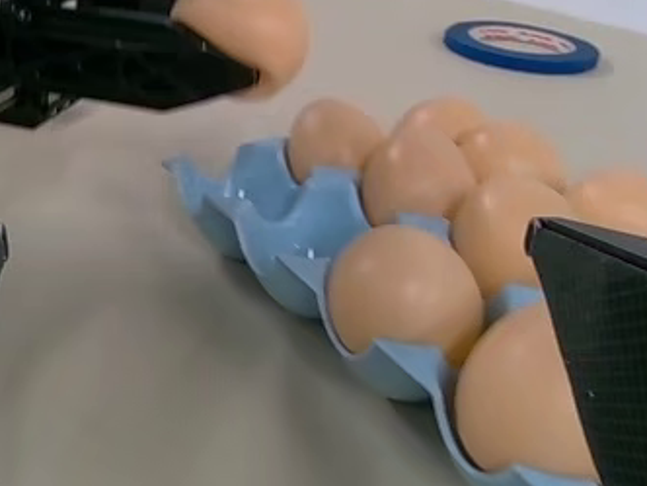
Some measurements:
Does the surface at (412,233) appear deeper in the image than the surface at (605,365)?
Yep.
Farther one, the surface at (456,354) or the surface at (616,305)?
The surface at (456,354).
Could you estimate how far the held egg located at (244,24) is from the camera? A rough figure will do.
About 230 mm.
The surface at (178,303): more than 100 mm from the lens or not?
Yep.
Which one's further back, the surface at (466,442) or the surface at (297,414)?
The surface at (297,414).
